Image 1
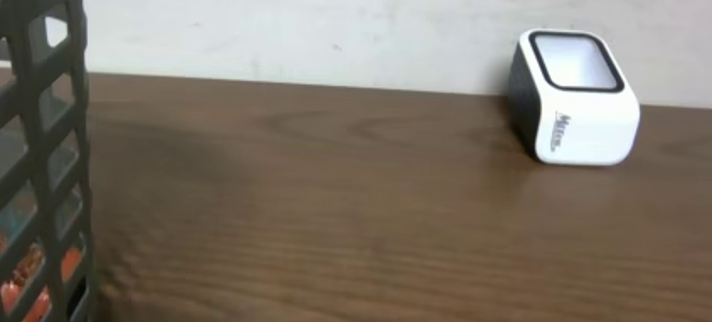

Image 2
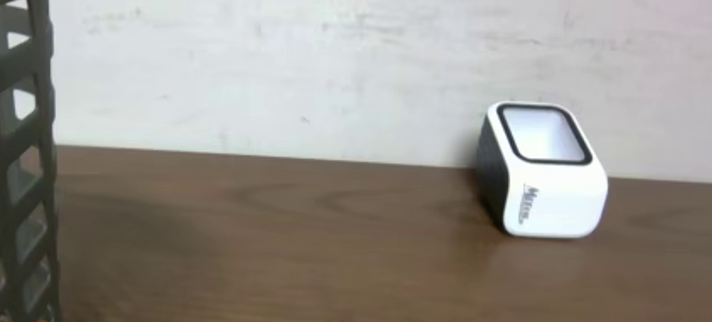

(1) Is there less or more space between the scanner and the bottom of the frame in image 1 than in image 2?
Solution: more
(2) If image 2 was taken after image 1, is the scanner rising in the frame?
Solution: no
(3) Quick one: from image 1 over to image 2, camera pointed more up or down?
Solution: up
